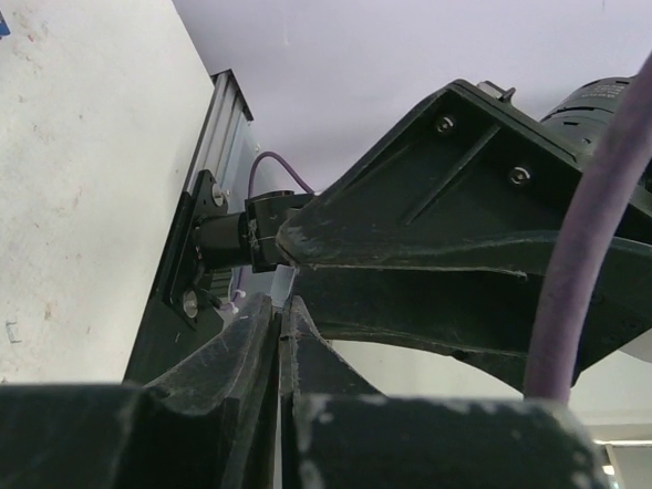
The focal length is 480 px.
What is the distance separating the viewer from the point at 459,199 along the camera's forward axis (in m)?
0.153

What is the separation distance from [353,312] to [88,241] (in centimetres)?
28.8

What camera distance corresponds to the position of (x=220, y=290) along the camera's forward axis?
57.0 centimetres

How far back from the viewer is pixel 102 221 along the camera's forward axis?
1.291 ft

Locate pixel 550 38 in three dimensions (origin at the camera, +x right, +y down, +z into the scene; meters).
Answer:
(0.300, -0.277, 0.661)

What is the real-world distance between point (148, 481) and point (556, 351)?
6.7 cm

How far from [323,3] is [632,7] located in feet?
1.281

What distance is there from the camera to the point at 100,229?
0.390 metres

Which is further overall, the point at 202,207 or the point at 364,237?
the point at 202,207

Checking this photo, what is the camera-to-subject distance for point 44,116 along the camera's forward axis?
34.6 cm

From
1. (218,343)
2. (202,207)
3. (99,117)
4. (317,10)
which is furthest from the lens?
(317,10)

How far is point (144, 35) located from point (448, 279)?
46.3cm

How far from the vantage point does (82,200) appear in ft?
1.223

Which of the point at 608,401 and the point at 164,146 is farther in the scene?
the point at 608,401

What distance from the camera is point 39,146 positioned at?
0.335m

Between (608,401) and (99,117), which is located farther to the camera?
(608,401)

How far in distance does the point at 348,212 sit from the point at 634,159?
0.278 feet

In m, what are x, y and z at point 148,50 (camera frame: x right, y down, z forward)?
(-0.191, -0.209, 0.504)

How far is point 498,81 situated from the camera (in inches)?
28.10

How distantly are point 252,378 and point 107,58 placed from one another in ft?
1.452

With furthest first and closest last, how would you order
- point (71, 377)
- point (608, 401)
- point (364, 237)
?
1. point (608, 401)
2. point (71, 377)
3. point (364, 237)

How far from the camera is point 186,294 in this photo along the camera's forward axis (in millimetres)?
501

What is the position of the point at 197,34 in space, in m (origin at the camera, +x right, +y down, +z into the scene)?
(-0.182, -0.296, 0.666)
